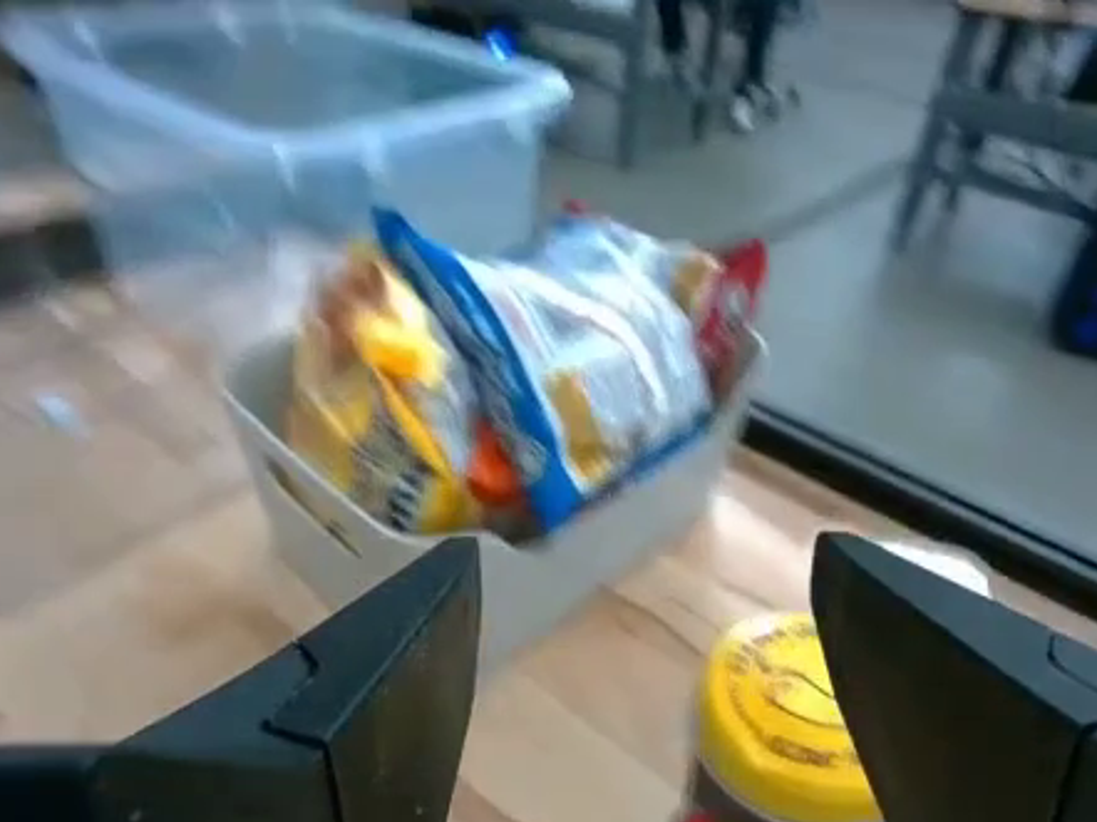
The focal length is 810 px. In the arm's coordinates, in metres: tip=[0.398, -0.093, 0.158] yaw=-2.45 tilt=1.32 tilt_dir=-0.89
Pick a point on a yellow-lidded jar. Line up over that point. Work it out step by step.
Yellow-lidded jar: pixel (788, 731)
Going straight down, the gripper lands: below the picture
Gap right in the picture ≈ 0.032 m
Gap up in the picture ≈ 0.021 m
Picture right, in the arm's axes = (cos(yaw), sin(yaw)) = (cos(-2.45), sin(-2.45)) = (-0.770, -0.638)
Picture up, in the arm's axes = (-sin(yaw), cos(yaw)) = (0.638, -0.770)
Move = gap right · picture right + gap up · picture up = 0.032 · (-0.770, -0.638) + 0.021 · (0.638, -0.770) = (-0.011, -0.037) m
New position = tip + move = (0.398, -0.093) + (-0.011, -0.037) = (0.387, -0.130) m
Distance to move = √((-0.011)² + (-0.037)²) = 0.039 m
Lined up before moving (within 0.02 m)? 0.039 ≥ 0.02, so no
